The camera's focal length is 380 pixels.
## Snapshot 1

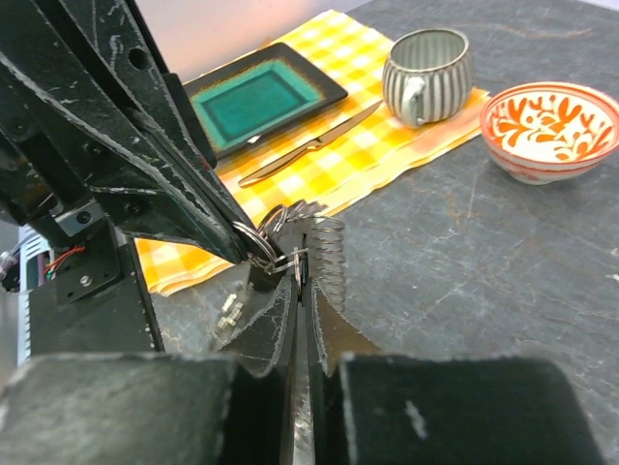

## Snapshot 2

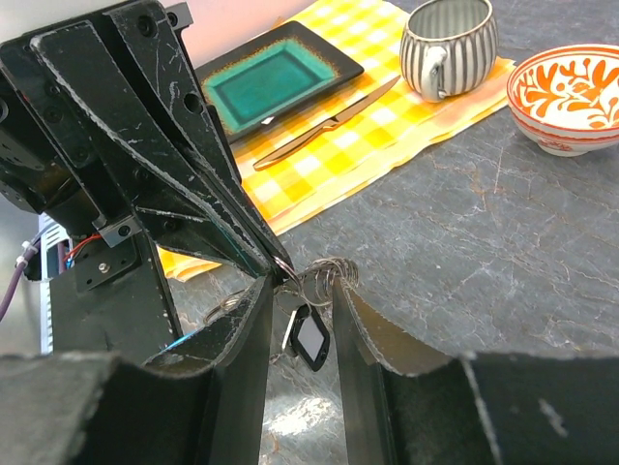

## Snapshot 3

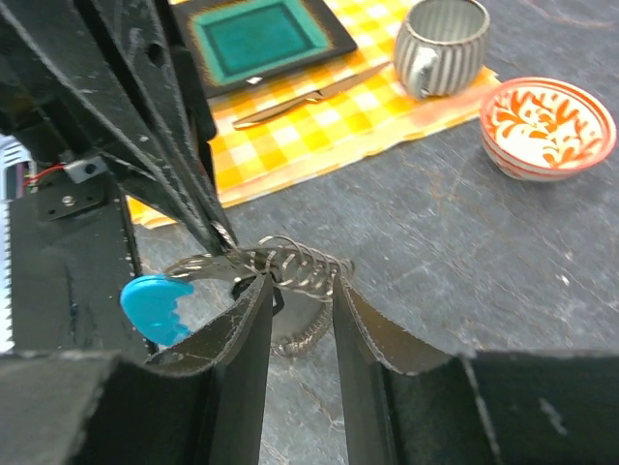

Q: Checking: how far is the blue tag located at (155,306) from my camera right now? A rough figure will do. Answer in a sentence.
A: The blue tag located at (155,306) sits 19 centimeters from the camera.
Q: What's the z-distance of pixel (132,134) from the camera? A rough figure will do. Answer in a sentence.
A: Looking through the camera, pixel (132,134) is about 15 centimeters away.
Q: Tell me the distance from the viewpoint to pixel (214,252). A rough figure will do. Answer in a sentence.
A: Pixel (214,252) has a depth from the camera of 16 centimeters.
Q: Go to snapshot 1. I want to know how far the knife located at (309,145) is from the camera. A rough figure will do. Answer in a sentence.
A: The distance from the camera to the knife located at (309,145) is 46 centimeters.
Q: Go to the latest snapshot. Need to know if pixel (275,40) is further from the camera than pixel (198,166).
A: yes
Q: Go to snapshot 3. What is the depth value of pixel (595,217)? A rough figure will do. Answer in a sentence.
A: The camera is separated from pixel (595,217) by 36 centimeters.
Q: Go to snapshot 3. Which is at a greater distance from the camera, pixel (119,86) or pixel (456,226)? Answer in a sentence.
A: Of pixel (119,86) and pixel (456,226), the one with the larger depth is pixel (456,226).
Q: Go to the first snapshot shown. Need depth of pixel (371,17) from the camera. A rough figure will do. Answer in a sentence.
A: Pixel (371,17) is at a depth of 65 centimeters.
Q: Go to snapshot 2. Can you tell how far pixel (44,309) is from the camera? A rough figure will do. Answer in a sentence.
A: The distance from the camera to pixel (44,309) is 40 centimeters.
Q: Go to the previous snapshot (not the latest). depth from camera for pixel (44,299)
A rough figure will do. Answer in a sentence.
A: The image puts pixel (44,299) at a depth of 40 centimeters.
